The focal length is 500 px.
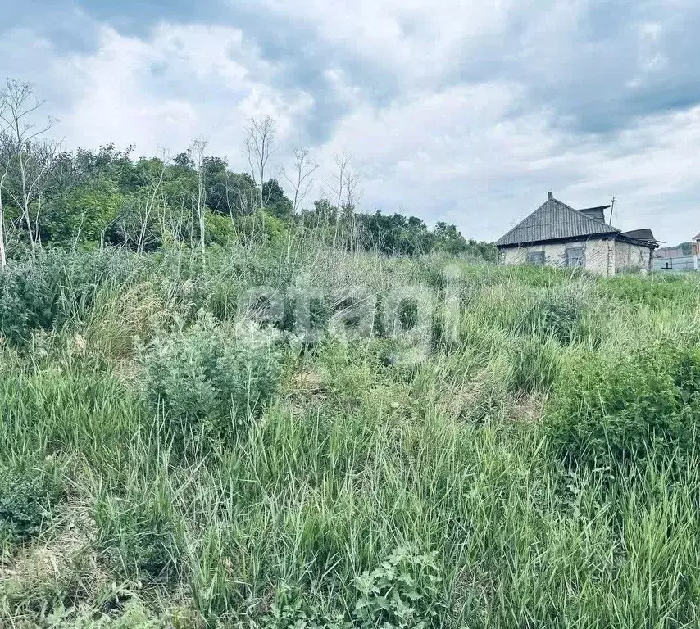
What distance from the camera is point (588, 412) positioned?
9.93ft

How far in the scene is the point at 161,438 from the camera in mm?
3096

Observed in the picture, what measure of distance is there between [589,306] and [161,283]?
5.13 m

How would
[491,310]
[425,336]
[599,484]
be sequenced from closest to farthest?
[599,484] < [425,336] < [491,310]

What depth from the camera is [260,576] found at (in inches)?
86.4

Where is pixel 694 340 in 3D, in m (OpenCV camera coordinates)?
(3.04, 0.23, 4.42)

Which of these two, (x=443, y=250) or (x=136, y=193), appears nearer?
(x=443, y=250)

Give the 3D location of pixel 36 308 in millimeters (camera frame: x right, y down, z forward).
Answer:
(-2889, -57, 4621)

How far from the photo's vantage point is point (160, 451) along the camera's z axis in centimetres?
288

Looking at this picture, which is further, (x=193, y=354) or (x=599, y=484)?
(x=193, y=354)

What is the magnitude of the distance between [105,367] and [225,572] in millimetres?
2558

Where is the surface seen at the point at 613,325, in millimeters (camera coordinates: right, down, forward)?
(3011, 126, 5730)

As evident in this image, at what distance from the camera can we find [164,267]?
571cm

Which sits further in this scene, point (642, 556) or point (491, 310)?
point (491, 310)

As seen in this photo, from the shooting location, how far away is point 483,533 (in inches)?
89.8

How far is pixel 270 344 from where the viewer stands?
3764mm

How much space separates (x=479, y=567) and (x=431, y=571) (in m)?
0.25

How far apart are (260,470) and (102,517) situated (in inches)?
31.0

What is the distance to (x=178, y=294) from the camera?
5211mm

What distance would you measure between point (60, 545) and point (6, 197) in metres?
18.1

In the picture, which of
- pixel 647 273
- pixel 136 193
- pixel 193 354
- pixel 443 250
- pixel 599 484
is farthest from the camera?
pixel 647 273

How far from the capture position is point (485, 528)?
2305 millimetres

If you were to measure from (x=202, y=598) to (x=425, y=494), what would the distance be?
3.81ft
